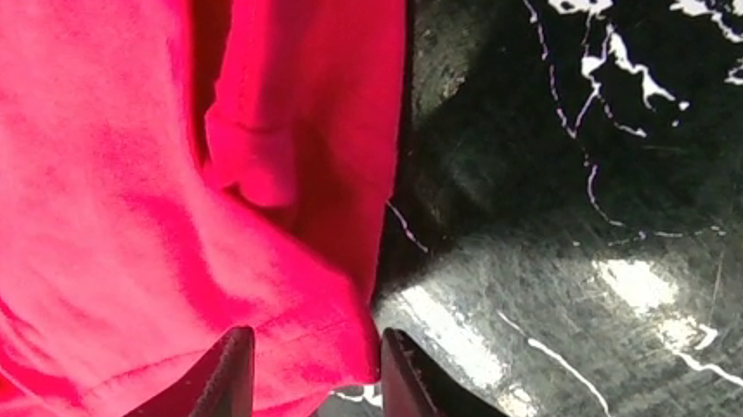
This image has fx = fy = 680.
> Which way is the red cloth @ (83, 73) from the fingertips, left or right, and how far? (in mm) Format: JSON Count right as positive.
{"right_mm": -60}
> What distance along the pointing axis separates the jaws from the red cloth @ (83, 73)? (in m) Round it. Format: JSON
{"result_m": 0.07}
